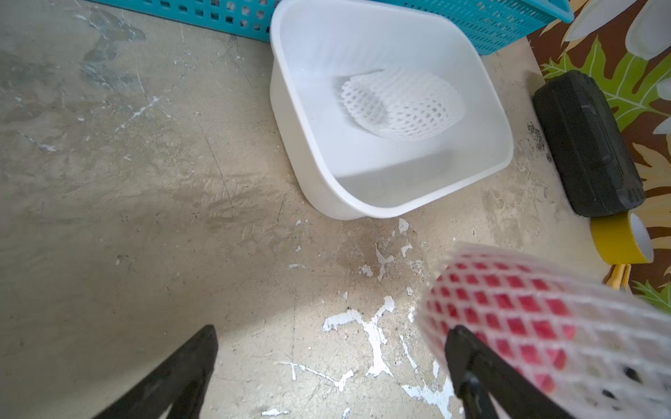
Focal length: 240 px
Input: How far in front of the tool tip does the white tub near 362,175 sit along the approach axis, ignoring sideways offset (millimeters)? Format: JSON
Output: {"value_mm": 157}
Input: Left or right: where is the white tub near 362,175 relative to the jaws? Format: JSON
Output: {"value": "right"}
